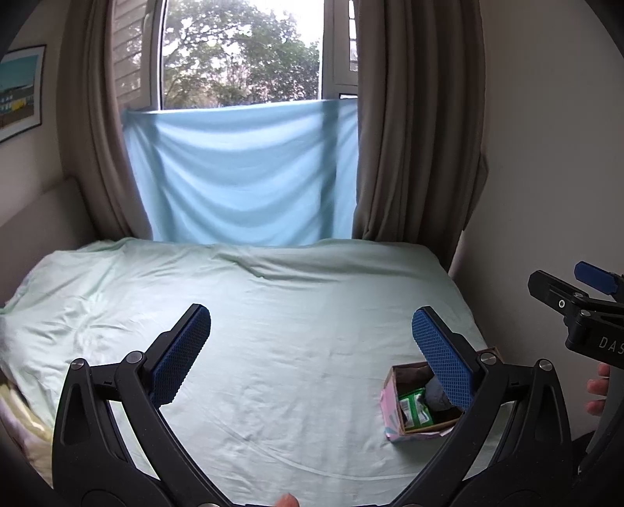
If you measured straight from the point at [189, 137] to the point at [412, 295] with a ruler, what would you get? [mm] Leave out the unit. 1112
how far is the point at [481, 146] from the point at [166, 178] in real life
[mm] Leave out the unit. 1408
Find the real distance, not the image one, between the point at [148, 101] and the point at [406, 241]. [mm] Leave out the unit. 1408
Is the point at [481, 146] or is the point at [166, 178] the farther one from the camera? point at [166, 178]
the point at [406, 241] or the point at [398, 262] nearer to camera point at [398, 262]
